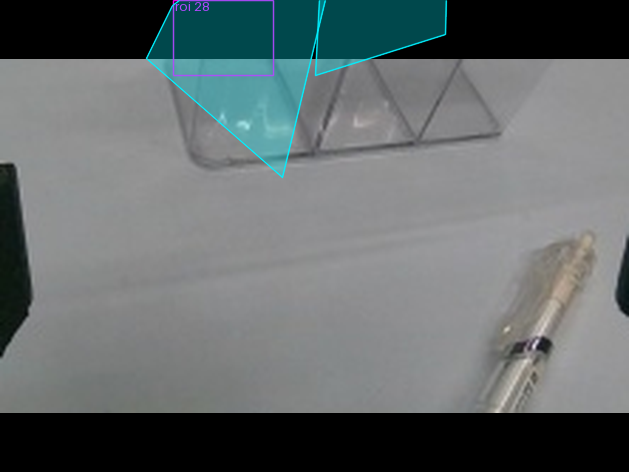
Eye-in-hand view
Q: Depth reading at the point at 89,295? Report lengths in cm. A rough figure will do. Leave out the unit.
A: 17
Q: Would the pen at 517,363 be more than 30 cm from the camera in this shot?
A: No
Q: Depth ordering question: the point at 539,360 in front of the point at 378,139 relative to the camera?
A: Yes
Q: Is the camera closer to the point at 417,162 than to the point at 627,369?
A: No
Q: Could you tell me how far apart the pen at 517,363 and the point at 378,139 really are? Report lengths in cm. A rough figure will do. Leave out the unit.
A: 9
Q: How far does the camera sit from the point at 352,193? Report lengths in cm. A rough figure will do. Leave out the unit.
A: 21
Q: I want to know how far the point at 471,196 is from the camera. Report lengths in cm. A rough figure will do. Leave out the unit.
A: 22
